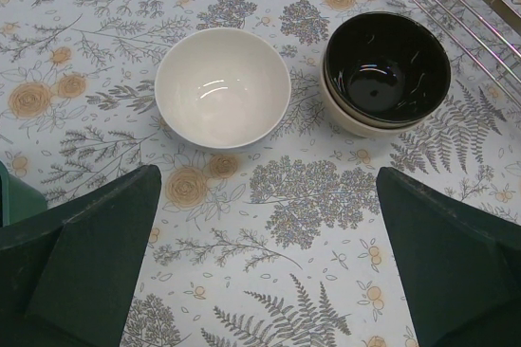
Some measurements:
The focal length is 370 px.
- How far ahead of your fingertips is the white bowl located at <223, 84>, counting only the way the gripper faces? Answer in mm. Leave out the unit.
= 189
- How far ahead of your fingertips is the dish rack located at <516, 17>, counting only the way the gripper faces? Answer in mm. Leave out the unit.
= 206
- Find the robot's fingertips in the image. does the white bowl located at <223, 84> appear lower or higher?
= higher
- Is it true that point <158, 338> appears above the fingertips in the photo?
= no
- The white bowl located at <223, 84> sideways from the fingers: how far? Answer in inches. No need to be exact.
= left 2
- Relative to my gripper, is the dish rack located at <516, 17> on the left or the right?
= right
